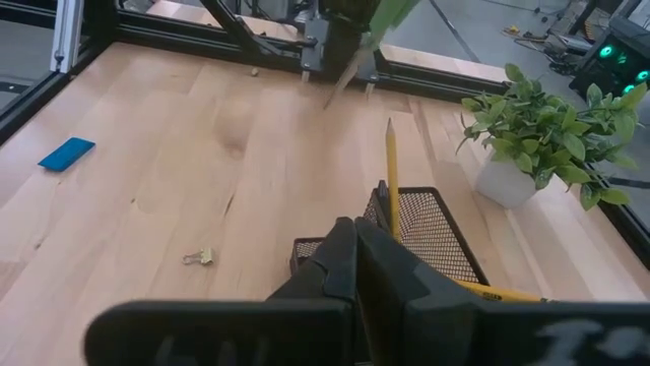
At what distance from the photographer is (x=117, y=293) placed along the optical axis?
248 millimetres

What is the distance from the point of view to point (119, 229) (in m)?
0.28

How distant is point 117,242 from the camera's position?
0.28 m

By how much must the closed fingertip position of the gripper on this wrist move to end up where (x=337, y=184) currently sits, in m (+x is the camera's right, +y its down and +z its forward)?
(0.004, -0.016, 0.266)

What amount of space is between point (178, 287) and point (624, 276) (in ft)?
1.51

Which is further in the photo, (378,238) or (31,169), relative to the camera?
(31,169)

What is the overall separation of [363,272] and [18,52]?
58.2cm

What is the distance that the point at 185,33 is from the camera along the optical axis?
51.9 centimetres

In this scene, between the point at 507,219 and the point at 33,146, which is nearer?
the point at 33,146

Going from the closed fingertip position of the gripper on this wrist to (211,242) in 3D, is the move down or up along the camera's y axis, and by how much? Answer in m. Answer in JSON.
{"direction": "down", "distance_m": 0.035}

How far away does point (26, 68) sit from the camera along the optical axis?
417mm

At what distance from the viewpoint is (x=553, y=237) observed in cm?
38.4

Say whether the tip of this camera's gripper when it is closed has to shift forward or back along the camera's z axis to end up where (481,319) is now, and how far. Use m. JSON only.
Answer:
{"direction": "back", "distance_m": 0.072}

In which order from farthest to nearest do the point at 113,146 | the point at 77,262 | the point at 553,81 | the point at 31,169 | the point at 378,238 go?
the point at 553,81
the point at 113,146
the point at 31,169
the point at 77,262
the point at 378,238

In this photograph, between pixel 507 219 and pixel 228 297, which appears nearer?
pixel 228 297

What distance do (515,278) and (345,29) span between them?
0.40 metres

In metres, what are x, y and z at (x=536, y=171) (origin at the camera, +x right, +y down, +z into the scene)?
(0.209, -0.011, 0.324)

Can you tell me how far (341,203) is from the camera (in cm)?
35.6

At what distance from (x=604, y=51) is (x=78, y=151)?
3905 mm

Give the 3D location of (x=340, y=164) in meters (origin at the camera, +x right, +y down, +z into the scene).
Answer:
(0.019, -0.022, 0.401)

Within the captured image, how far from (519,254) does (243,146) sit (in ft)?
1.09

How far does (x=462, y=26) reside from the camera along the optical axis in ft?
11.53

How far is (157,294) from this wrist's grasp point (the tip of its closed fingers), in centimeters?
21.2

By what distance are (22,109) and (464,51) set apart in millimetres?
3321

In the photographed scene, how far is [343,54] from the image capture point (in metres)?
0.51

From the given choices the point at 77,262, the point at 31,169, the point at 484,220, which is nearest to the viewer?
the point at 77,262

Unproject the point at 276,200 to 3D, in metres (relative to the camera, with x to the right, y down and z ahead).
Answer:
(-0.050, 0.019, 0.342)
